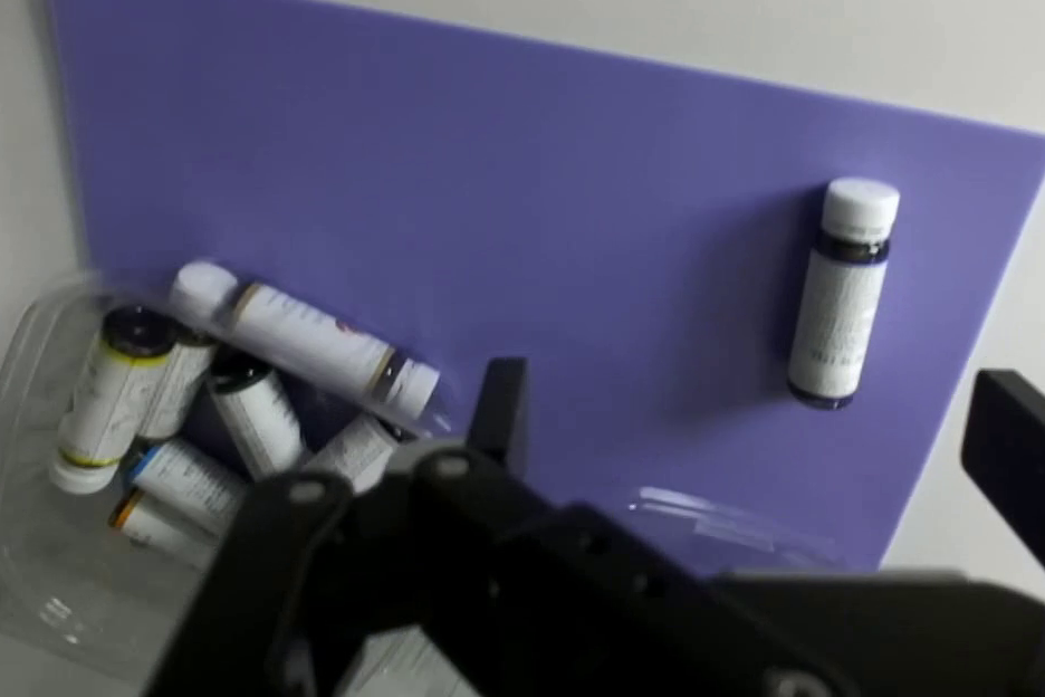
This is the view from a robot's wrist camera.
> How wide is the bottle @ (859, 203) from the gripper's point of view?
0.9 inches
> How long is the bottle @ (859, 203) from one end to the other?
3.0 inches
